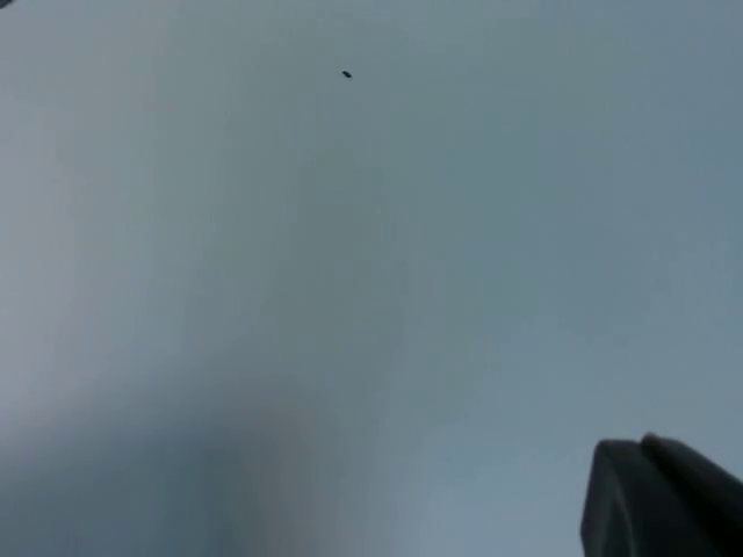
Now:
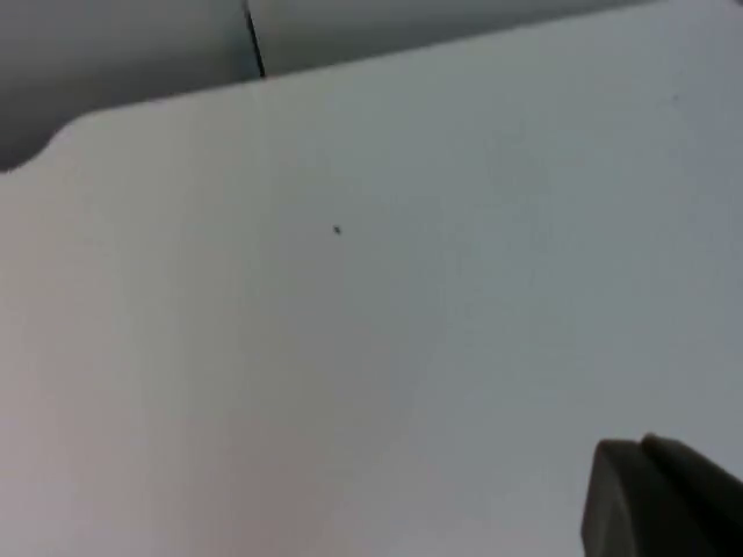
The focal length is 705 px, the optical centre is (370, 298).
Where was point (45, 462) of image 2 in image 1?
[58, 319]
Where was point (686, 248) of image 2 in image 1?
[735, 92]
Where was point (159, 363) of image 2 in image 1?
[168, 219]
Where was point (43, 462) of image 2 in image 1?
[56, 319]
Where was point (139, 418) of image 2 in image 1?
[151, 275]
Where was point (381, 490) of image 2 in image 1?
[400, 348]
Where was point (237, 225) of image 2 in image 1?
[244, 69]
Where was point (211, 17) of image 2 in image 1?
out of view
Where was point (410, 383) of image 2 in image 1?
[431, 241]
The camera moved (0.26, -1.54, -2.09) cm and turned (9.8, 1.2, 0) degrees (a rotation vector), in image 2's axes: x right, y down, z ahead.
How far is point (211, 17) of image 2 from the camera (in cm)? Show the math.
Same point in image 1: out of view, so can't triangulate
Depth by eye ~ 47.4 cm
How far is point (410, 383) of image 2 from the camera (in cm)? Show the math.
Same point in image 1: (431, 241)
Lens distortion: small
With the camera's turn undone = (431, 241) rotated by (-9.8, -1.2, 0) degrees = (416, 362)
Disparity in y = 362 - 383 = -21 px
Pixels from centre = 362 - 298 = 64 px
Depth = (focal length * move down - pixels from centre * move ahead) / disparity = (705 * (-1.54) - 64 * (-2.09)) / (-21) = (-1085.7 - (-133.76)) / (-21) = -951.94 / (-21) = 45.3 cm
